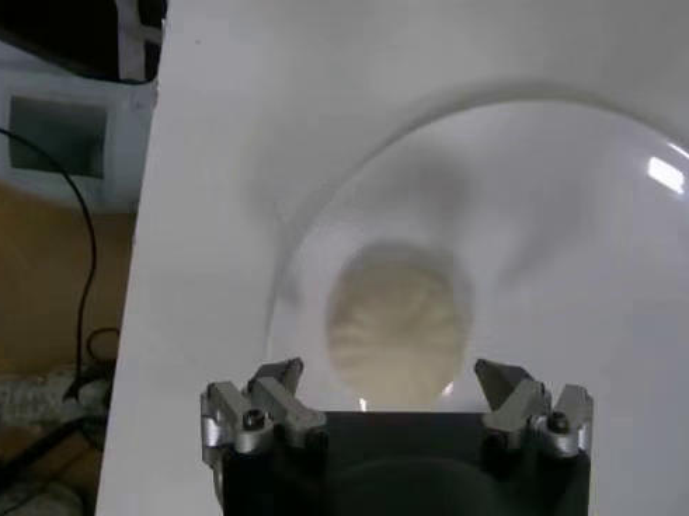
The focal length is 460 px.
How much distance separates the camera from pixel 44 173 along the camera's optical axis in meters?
0.827

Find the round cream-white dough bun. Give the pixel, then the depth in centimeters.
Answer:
(395, 327), 24.0 centimeters

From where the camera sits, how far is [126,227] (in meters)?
1.032

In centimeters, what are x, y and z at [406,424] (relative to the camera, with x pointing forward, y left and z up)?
(15.7, -2.1, -5.7)

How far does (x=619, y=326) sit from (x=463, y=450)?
193mm

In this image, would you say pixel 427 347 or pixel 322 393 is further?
pixel 322 393

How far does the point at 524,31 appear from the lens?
0.288 meters

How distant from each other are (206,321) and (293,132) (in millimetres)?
132

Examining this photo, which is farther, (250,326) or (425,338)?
(250,326)

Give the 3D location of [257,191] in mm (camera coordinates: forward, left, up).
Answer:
(294, 55, 42)

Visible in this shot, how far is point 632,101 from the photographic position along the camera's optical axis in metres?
0.284

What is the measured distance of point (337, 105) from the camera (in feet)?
0.961

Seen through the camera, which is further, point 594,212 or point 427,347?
point 594,212

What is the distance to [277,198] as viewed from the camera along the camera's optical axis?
0.964ft

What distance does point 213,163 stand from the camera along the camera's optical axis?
0.296 metres

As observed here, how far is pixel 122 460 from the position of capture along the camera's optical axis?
0.965 feet

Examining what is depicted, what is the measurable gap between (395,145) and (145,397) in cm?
22.0

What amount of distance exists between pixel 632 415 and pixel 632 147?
0.544 ft
